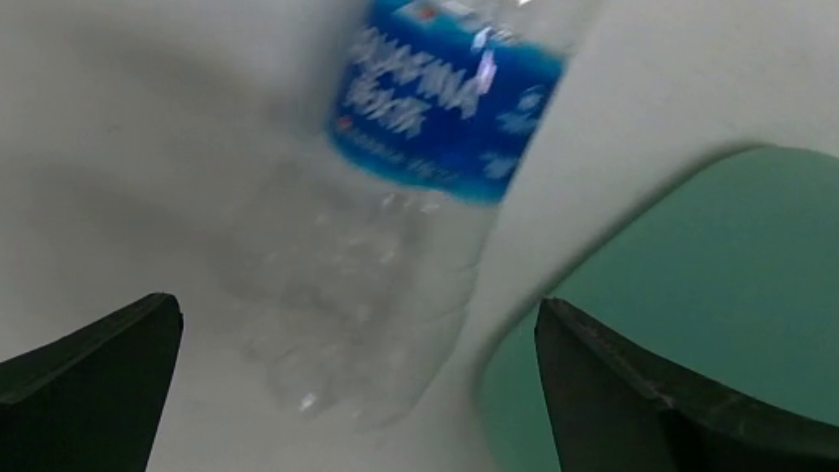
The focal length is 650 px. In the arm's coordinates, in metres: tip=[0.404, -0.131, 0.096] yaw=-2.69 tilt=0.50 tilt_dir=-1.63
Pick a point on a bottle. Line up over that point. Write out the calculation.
Bottle: pixel (359, 243)
Spot straight below the gripper: (304, 188)
Error right in the picture ~ 0.020 m
Error up in the picture ~ -0.024 m
Picture right, in the arm's axes = (cos(yaw), sin(yaw)) = (cos(-2.69), sin(-2.69)) = (-0.900, -0.436)
Picture up, in the arm's axes = (-sin(yaw), cos(yaw)) = (0.436, -0.900)
Move = error right * picture right + error up * picture up = 0.020 * (-0.900, -0.436) + (-0.024) * (0.436, -0.900) = (-0.028, 0.013) m
New position = tip + move = (0.404, -0.131) + (-0.028, 0.013) = (0.376, -0.118) m
Length of the move = sqrt((-0.028)**2 + 0.013**2) = 0.031 m
Lined up before the move (within 0.02 m)? 0.031 >= 0.02, so no
